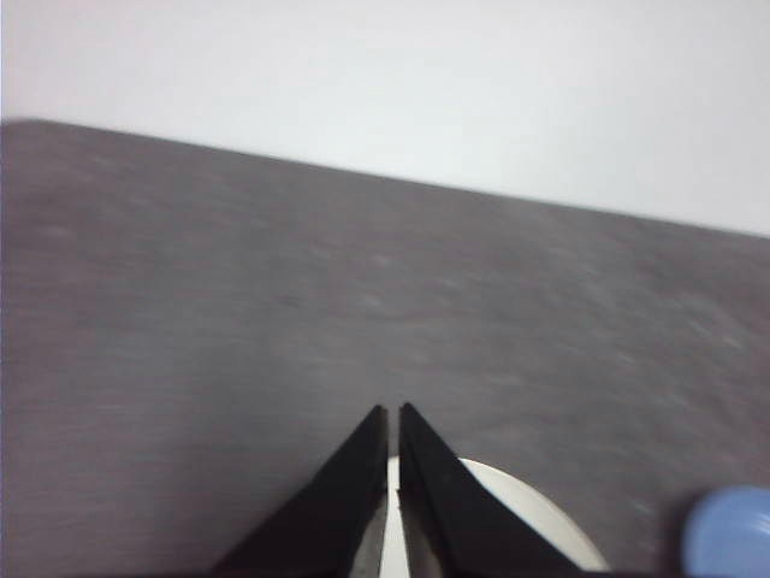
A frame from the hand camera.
Current distance from fingertips to the blue plate seen at column 728, row 530, in m? Number only.
Answer:
0.398
